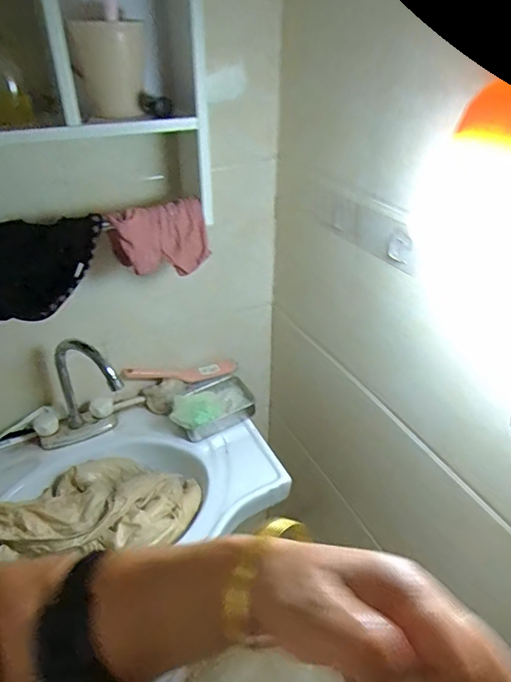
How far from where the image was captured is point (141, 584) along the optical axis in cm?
25.4

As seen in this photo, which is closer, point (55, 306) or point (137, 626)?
point (137, 626)

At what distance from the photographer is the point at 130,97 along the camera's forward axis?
627 mm

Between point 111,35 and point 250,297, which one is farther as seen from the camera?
point 250,297

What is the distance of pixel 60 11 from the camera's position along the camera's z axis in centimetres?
51.6

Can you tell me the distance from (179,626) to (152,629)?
0.015 meters

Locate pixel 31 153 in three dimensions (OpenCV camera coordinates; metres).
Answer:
(-0.272, -0.228, 0.565)

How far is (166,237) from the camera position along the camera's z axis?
0.700 metres

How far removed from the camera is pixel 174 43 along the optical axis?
62.6 cm

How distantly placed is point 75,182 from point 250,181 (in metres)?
0.307

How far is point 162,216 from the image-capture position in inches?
26.67

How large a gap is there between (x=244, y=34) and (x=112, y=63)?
0.664ft

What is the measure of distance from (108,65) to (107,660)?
626 mm

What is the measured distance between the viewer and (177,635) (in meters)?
0.246

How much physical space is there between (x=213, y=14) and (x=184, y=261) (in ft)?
1.071

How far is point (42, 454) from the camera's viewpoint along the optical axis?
823 mm

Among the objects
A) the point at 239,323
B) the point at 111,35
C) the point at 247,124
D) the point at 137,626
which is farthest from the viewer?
the point at 239,323

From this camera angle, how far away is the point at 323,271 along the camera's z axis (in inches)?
34.12

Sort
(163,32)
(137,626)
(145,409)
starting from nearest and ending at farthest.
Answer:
(137,626) < (163,32) < (145,409)

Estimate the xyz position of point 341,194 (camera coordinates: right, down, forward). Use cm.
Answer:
(12.7, -21.7, 68.7)

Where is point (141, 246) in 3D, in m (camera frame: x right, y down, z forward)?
(-0.166, -0.139, 0.677)

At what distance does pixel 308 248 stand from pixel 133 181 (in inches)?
13.00
